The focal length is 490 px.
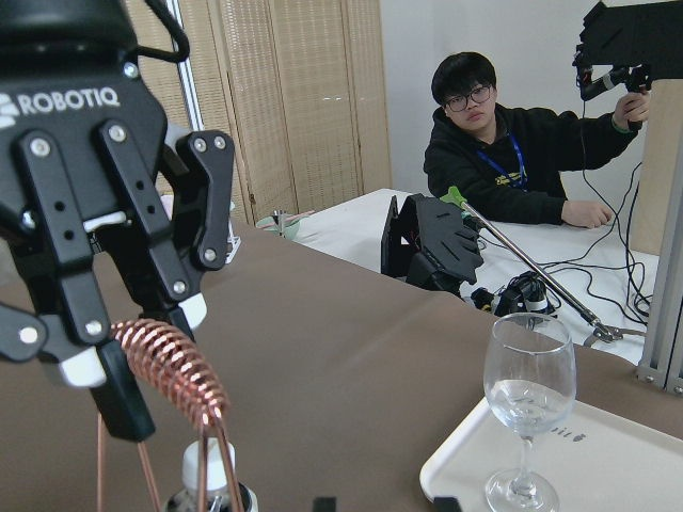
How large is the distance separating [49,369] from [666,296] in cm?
62.6

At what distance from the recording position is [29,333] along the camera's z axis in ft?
0.477

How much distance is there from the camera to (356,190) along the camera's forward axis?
2595mm

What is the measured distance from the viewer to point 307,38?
85.87 inches

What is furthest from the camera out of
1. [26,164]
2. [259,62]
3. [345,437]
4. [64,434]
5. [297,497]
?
[259,62]

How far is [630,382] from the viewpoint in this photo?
626mm

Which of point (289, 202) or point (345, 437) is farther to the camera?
point (289, 202)

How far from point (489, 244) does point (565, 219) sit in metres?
0.241

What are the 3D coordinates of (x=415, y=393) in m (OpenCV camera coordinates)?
(0.097, 0.185, 0.656)

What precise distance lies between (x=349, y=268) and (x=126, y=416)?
0.866 meters

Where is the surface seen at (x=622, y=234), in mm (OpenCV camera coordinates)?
(734, -53, 1293)

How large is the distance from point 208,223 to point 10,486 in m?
0.587

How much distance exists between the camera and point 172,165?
0.208 metres

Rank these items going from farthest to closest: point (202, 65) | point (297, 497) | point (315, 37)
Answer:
point (315, 37), point (202, 65), point (297, 497)

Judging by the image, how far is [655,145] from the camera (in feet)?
3.547

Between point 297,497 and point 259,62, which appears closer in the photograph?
point 297,497

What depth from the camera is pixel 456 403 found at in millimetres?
631

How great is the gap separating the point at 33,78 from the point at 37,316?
0.075 meters

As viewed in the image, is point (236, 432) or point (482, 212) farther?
point (482, 212)

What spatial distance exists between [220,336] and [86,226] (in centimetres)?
70.2

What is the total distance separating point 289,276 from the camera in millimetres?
1024

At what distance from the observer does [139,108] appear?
18.2cm

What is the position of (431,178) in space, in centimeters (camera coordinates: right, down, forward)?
(30.5, -26.0, 169.0)
